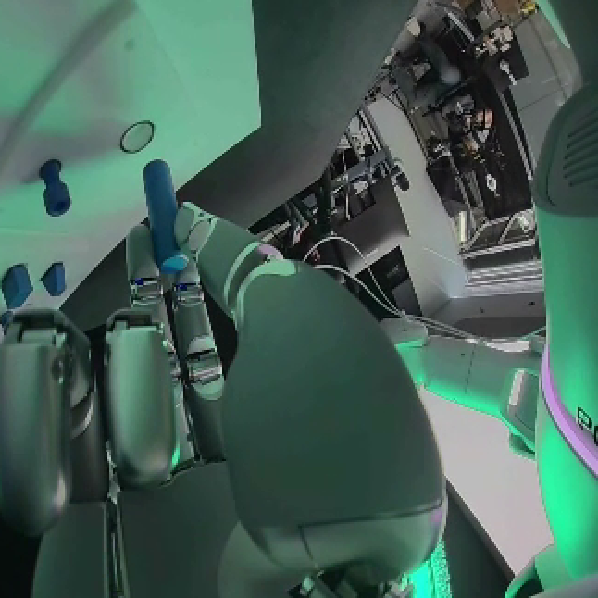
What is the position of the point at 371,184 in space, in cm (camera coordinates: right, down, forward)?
(47.6, -58.1, 152.8)

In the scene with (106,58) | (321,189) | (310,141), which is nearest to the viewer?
(106,58)

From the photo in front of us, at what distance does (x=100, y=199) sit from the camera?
0.130 metres

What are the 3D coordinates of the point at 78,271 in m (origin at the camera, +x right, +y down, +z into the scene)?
(-0.214, -0.025, 0.180)

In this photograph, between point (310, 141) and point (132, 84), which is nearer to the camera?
point (132, 84)

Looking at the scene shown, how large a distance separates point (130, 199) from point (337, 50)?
0.207 meters

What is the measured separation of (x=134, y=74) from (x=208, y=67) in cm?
4.8

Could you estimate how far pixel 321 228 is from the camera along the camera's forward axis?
0.814m

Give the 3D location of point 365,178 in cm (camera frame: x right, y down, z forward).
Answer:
(43.9, -60.5, 151.5)

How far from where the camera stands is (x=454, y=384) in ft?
1.300

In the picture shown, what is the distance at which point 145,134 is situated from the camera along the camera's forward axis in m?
0.117

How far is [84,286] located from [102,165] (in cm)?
18.7

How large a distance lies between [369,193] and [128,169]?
156.5cm

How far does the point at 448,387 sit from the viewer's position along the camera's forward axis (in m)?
0.406

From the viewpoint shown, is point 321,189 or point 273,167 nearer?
point 273,167

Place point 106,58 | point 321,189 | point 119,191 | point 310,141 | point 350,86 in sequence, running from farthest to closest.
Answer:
point 321,189
point 310,141
point 350,86
point 119,191
point 106,58

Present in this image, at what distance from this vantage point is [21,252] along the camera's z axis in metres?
0.092

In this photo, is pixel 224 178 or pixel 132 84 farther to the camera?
pixel 224 178

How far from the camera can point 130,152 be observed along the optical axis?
119 mm

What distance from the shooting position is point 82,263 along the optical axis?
0.576 feet

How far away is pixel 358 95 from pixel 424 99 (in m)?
2.469

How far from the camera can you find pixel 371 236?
155.5 cm

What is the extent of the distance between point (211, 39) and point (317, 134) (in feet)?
0.899
